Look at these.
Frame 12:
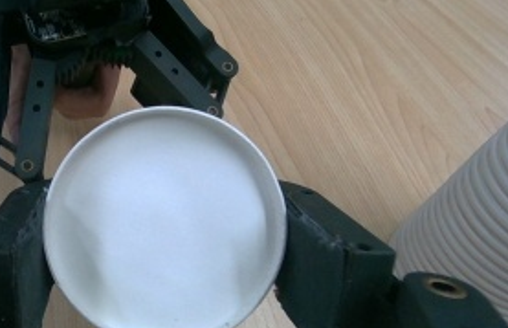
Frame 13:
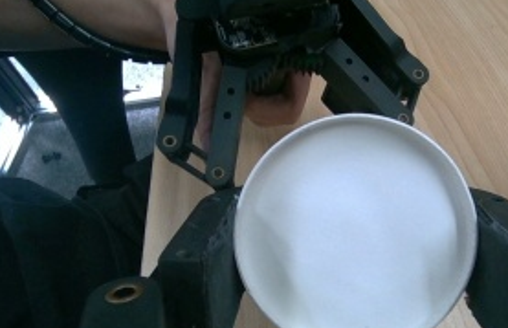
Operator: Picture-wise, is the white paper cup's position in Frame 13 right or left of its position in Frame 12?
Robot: right
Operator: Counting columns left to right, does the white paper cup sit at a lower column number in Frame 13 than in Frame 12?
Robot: no
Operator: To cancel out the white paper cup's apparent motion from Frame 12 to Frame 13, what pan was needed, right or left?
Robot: right
